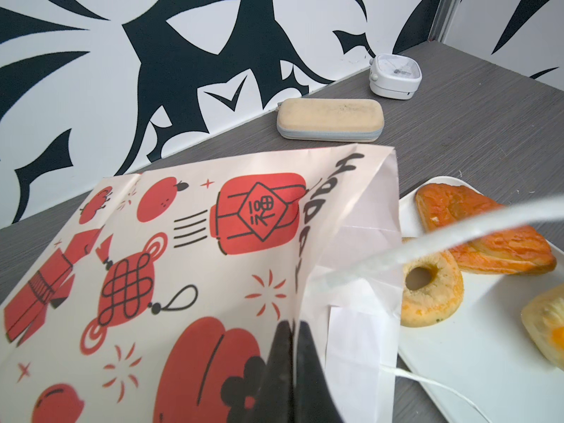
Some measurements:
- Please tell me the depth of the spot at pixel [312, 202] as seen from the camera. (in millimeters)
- ~117 millimeters
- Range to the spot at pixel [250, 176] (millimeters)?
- ~163 millimeters
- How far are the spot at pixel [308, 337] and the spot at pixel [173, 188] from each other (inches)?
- ~6.1 inches
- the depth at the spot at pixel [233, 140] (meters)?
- ~0.433 meters
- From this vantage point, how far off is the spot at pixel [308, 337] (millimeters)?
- ~85 millimeters
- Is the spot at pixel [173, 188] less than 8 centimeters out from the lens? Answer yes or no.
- no
